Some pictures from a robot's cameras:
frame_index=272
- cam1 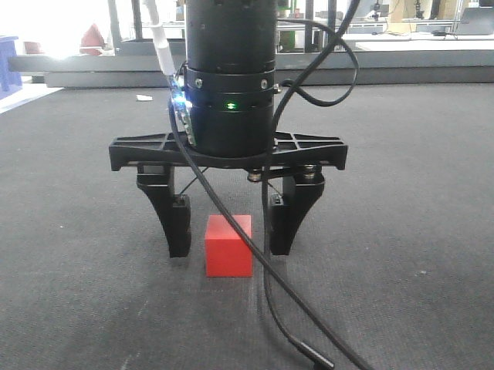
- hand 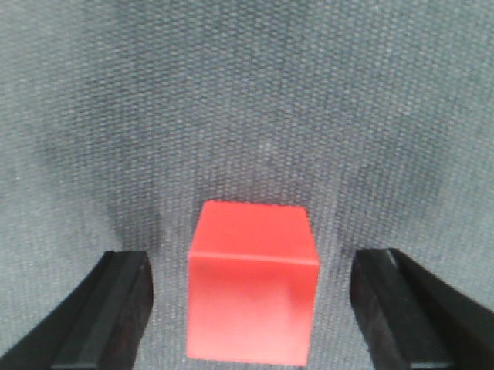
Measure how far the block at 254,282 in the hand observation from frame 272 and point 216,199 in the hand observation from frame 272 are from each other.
3.6 cm.
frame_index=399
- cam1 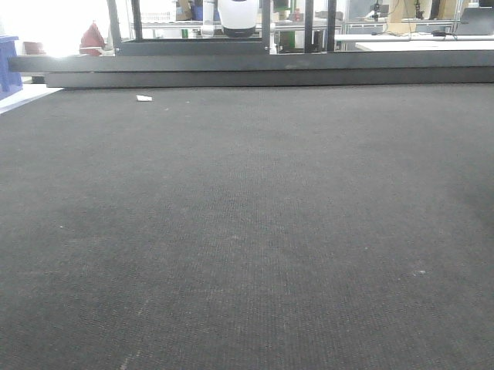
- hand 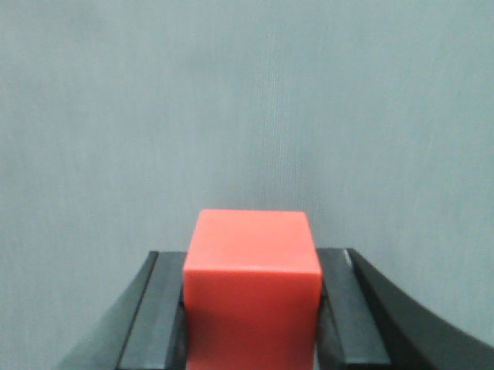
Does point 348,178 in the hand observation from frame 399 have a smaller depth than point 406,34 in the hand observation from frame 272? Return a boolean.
False
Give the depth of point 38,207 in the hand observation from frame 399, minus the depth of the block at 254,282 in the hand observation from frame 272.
22.1 cm.
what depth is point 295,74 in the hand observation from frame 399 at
39.8 cm.
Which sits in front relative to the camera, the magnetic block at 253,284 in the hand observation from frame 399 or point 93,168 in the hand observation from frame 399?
The magnetic block at 253,284 in the hand observation from frame 399.
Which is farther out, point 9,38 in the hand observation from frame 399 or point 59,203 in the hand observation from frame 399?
Point 9,38 in the hand observation from frame 399.
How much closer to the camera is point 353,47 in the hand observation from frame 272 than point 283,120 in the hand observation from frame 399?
25.8 cm.
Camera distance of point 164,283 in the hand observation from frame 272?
13.6 cm.
